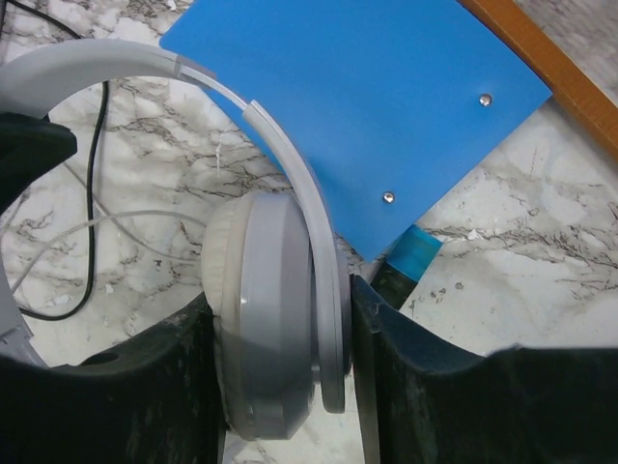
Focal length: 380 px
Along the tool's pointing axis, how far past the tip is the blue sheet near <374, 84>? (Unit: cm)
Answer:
About 16.1 cm.
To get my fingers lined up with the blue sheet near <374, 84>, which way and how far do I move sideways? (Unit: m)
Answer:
0.049 m right.
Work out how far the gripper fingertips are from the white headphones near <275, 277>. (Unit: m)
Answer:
About 0.039 m.
